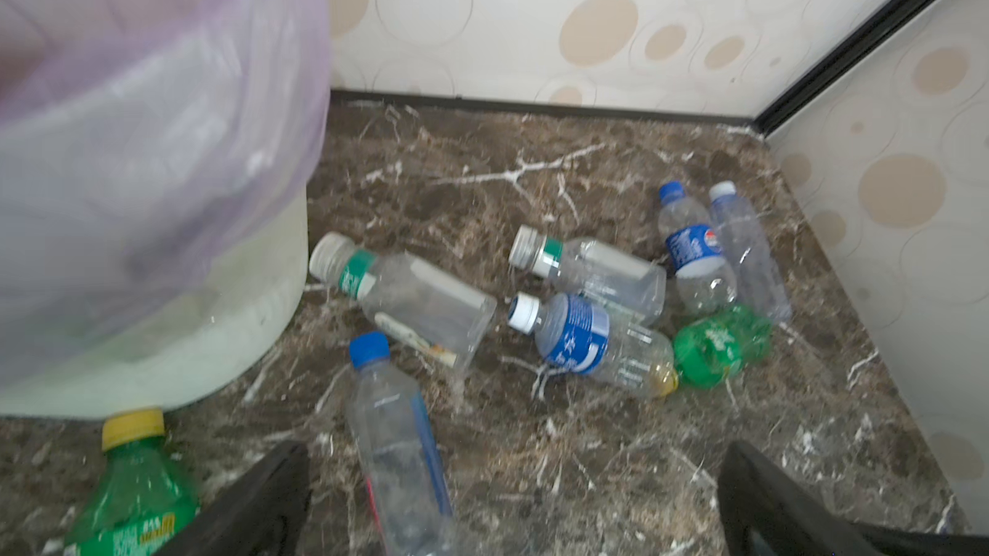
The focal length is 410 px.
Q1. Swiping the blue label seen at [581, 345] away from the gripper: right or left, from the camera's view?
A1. right

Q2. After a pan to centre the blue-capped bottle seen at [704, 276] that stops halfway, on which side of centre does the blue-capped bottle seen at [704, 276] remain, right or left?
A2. right

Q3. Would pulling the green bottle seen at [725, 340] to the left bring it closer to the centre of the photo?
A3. yes

